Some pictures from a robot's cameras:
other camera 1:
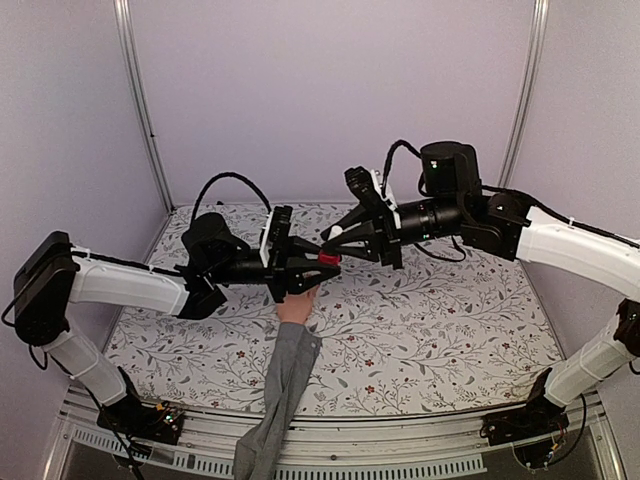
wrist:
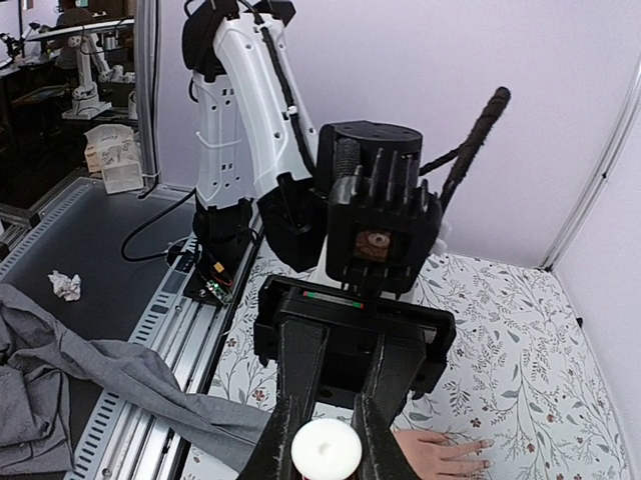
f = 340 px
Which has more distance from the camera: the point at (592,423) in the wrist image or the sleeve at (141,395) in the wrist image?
The point at (592,423) in the wrist image.
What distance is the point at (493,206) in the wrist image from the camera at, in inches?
Approximately 27.9 in.
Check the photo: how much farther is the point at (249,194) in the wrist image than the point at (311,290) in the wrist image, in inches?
Approximately 12.0 in.
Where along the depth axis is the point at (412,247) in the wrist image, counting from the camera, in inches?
Approximately 4.1 in.
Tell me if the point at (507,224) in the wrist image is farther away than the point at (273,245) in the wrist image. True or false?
True.
